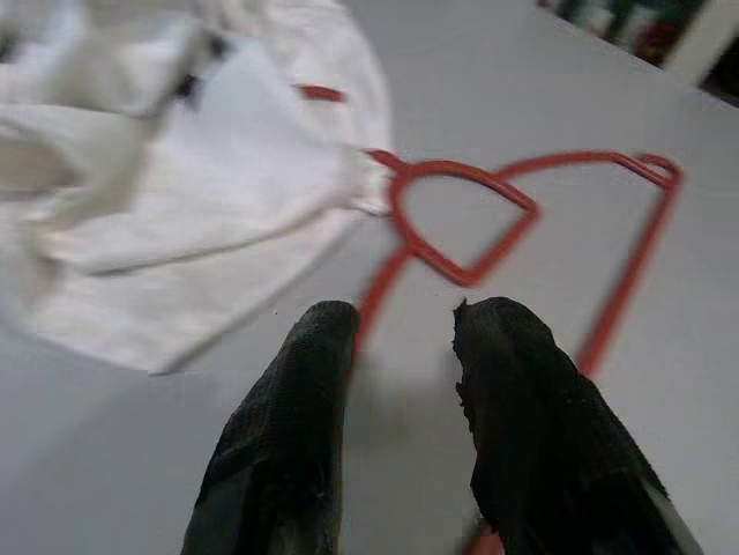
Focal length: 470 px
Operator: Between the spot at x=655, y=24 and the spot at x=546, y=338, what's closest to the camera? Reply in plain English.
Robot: The spot at x=546, y=338.
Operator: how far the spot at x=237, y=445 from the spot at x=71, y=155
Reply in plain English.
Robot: About 5.5 inches apart.
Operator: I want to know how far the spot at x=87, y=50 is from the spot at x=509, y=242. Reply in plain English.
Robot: I get 7.5 inches.
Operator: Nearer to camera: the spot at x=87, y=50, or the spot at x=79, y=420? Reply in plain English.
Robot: Looks like the spot at x=79, y=420.
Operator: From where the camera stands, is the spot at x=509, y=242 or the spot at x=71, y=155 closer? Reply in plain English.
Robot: The spot at x=71, y=155 is nearer.
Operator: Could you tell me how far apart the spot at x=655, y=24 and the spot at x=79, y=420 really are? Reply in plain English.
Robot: 41.5 inches
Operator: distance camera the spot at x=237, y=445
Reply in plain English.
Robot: Somewhere near 2.6 inches.
